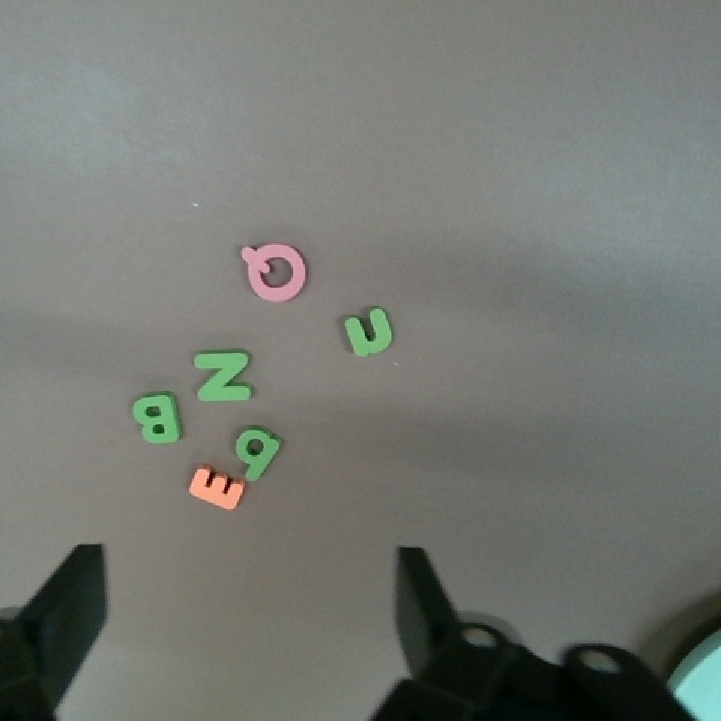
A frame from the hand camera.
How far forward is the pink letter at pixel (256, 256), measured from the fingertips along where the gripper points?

17.3 centimetres more.

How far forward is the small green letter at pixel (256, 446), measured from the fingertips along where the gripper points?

20.4 centimetres more.

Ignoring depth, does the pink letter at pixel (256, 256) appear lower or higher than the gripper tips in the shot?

In the shot, the pink letter at pixel (256, 256) appears higher than the gripper tips.

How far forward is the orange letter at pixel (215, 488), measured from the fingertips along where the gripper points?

20.4 centimetres more.

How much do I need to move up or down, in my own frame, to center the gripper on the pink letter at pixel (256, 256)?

Jog 11.0 centimetres up.

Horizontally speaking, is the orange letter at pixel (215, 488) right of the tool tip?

no

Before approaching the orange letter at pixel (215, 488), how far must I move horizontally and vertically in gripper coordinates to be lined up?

Move the gripper 3.5 centimetres left and 3.3 centimetres down.

